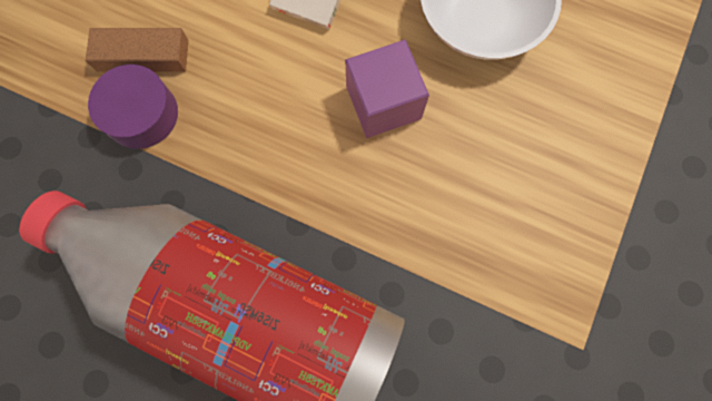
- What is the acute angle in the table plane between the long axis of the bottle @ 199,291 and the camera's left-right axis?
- ~26 degrees
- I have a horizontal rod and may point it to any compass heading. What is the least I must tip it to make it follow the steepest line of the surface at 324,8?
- ~17 degrees
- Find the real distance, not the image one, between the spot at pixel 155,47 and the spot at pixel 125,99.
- ~3.9 centimeters
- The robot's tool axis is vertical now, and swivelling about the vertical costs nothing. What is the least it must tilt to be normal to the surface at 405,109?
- ~90 degrees
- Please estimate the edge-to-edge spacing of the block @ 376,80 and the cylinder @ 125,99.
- ~10.6 centimeters
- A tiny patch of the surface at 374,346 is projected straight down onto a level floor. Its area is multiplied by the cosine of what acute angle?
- ~29 degrees
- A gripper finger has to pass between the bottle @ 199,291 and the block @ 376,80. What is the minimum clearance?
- ~8.9 centimeters
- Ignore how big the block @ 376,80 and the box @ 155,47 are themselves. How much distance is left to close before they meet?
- ~10.3 centimeters
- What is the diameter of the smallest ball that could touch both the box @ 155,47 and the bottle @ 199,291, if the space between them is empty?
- ~8.9 centimeters
